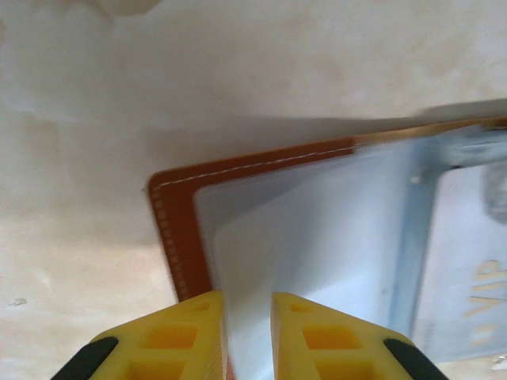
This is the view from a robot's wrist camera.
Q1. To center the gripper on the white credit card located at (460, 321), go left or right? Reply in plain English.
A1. To reach the white credit card located at (460, 321), the hand has to go right.

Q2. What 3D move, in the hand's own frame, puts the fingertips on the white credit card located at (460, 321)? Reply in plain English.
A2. The fingertips will meet the white credit card located at (460, 321) after a gripper-frame move of 80 mm right, 23 mm down and 15 mm forward.

